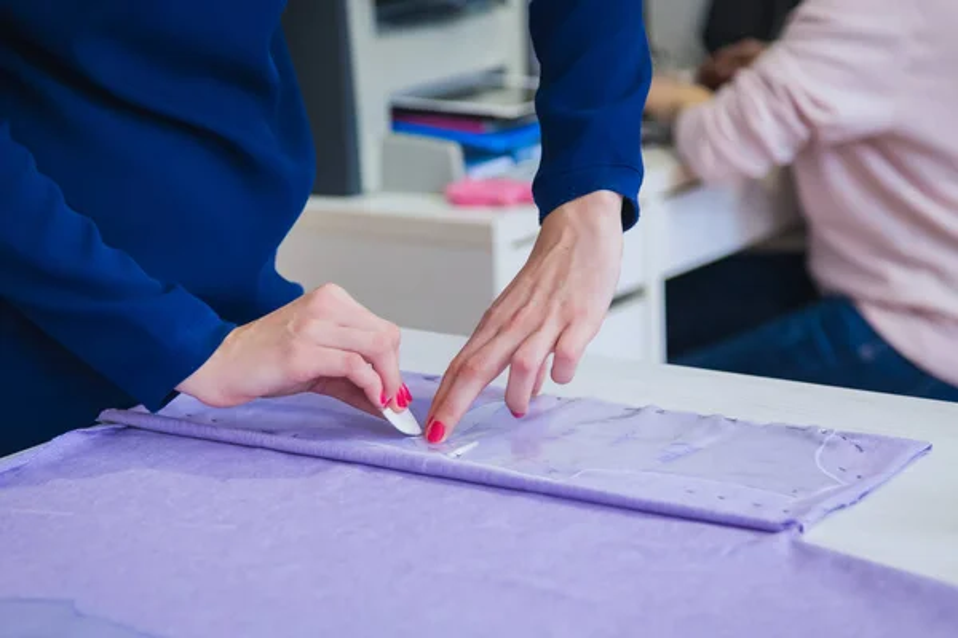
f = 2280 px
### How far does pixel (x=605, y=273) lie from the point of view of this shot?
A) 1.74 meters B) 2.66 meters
B

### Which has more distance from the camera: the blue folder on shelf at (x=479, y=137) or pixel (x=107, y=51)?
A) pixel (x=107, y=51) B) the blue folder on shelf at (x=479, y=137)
B

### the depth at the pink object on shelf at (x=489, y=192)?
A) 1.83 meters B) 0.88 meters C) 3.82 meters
C

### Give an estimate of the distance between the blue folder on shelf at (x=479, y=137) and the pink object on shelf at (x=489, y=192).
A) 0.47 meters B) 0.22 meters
B

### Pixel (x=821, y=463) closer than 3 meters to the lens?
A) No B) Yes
B

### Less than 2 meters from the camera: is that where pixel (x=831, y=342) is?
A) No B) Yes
A

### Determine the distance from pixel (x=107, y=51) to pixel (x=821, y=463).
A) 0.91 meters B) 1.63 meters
A

